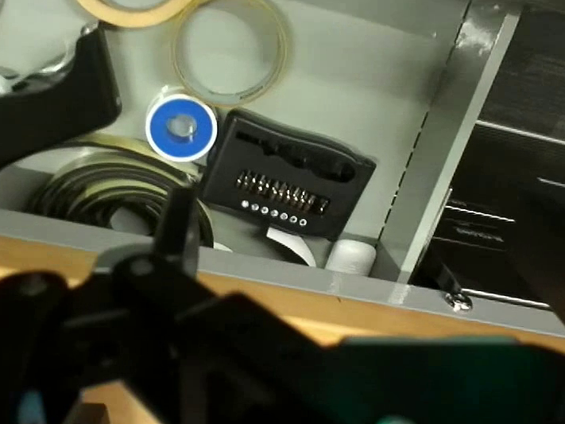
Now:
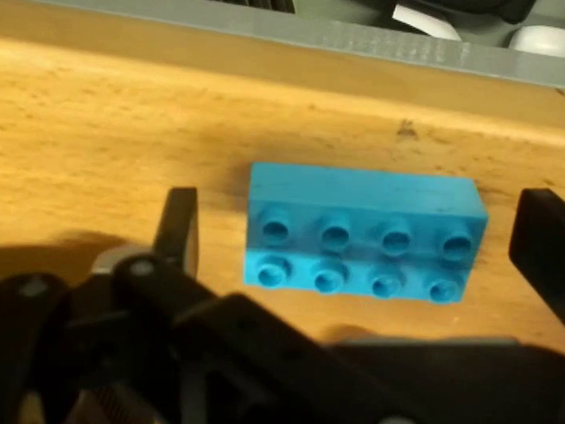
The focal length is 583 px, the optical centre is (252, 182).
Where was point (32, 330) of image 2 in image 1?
on the gripper
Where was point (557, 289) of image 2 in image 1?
on the gripper
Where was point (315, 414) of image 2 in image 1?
on the gripper
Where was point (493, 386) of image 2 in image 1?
on the gripper
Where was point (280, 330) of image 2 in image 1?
on the gripper
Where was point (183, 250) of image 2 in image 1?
on the gripper
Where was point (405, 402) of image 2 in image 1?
on the gripper
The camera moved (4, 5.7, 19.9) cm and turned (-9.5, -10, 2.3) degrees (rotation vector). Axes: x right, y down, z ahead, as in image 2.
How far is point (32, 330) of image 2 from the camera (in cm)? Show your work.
In image 1: it moves with the camera, so can't triangulate
Estimated depth ≈ 9.4 cm
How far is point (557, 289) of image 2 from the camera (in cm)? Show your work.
In image 1: it moves with the camera, so can't triangulate
Estimated depth ≈ 14.0 cm
